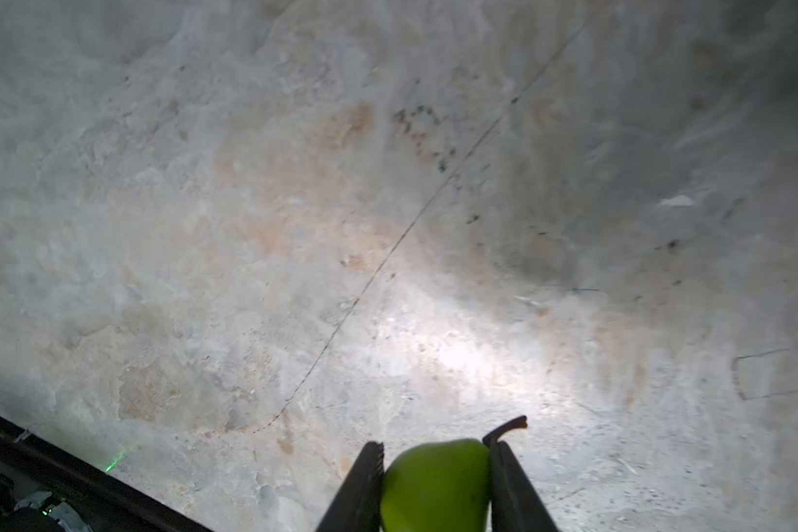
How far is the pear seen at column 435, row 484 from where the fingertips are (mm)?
about 11 mm
